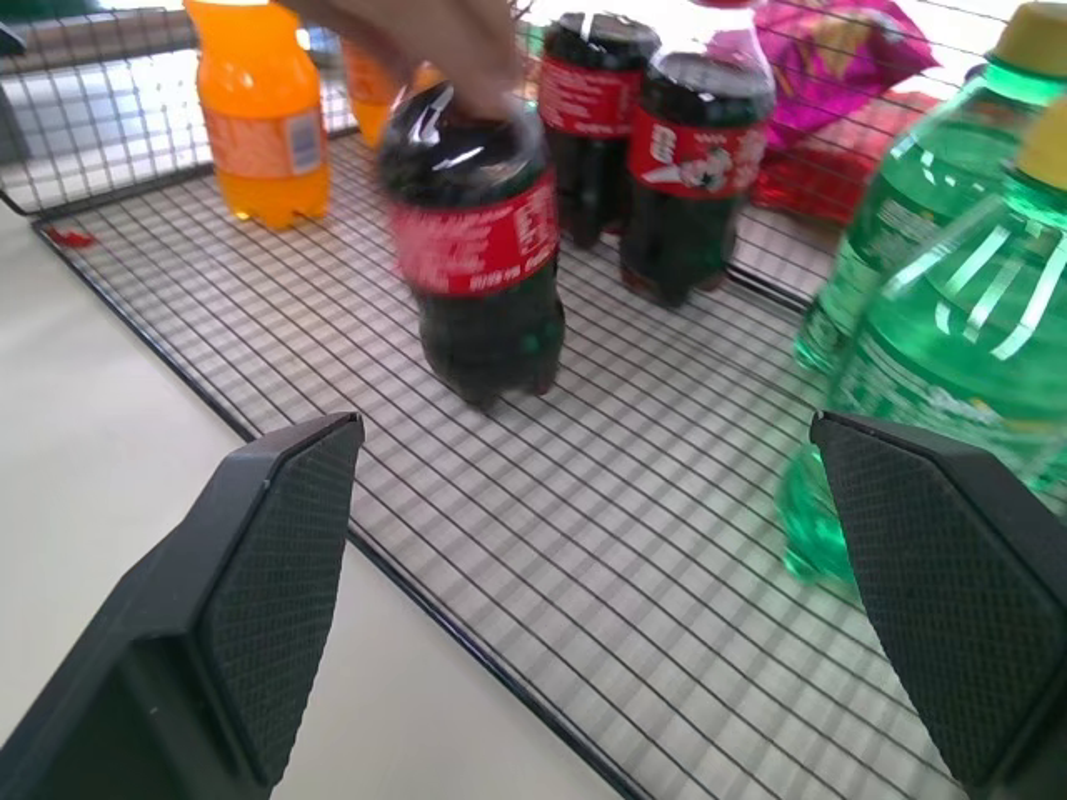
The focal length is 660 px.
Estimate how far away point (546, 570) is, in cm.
24.5
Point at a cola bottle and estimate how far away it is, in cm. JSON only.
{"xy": [475, 250], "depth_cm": 22.9}
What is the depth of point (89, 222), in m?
0.386
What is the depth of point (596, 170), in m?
0.350
